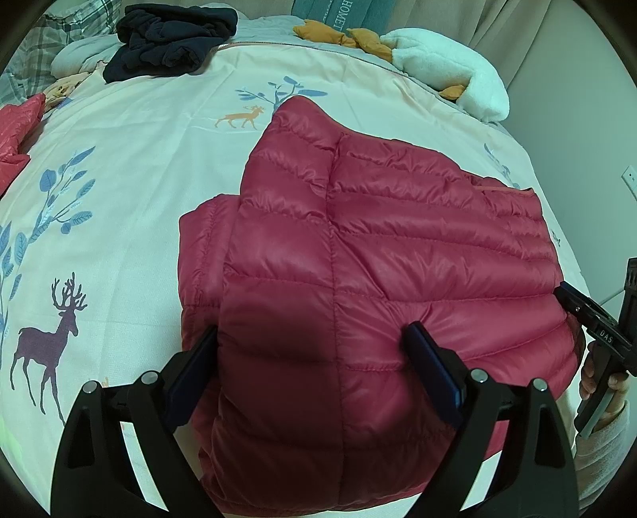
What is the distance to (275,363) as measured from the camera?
90 mm

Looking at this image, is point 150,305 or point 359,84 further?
point 359,84

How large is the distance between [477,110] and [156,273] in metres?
0.860

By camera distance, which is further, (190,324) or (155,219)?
(155,219)

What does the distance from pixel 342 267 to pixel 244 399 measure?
0.071 metres

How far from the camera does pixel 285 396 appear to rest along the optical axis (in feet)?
0.272

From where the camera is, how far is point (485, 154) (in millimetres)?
513

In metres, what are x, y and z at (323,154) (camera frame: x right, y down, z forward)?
(0.005, -0.071, 0.155)

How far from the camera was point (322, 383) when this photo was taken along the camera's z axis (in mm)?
87

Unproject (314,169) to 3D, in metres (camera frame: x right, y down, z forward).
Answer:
(0.000, -0.055, 0.143)

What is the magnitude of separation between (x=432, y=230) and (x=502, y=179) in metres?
0.541

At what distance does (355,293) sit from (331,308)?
0.54 inches

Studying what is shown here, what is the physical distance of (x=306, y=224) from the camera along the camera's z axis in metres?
0.119

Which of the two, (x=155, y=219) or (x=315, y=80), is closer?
(x=155, y=219)

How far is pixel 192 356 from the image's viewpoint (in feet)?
0.265

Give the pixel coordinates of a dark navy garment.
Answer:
(171,36)

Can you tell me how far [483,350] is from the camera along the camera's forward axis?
0.107m

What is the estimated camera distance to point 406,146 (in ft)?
0.539
